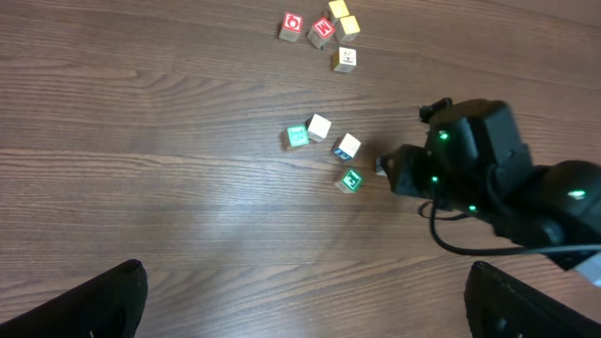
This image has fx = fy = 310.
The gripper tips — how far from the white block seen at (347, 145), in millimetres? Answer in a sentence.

The separation between the fingertips and the white block seen at (347, 145) measures 403mm.

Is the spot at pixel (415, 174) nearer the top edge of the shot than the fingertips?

Yes.

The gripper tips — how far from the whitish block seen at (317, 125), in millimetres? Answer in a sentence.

The separation between the fingertips and the whitish block seen at (317, 125) measures 393mm.

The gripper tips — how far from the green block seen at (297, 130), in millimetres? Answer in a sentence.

The separation between the fingertips and the green block seen at (297, 130) measures 380mm.

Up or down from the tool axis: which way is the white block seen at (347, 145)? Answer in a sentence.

To aim directly at the white block seen at (347, 145), the end effector must shift, in its own frame, down.

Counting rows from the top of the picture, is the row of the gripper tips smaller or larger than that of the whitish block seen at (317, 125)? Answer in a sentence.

The row number is larger for the gripper tips.

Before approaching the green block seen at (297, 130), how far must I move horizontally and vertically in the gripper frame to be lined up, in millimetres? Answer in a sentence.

The in-plane displacement from the gripper axis to the green block seen at (297, 130) amounts to 7mm left and 79mm down.

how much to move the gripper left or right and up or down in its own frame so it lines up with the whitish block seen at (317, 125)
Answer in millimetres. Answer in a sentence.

To line the gripper up with the whitish block seen at (317, 125) in its own frame, it should move 25mm right and 75mm down.

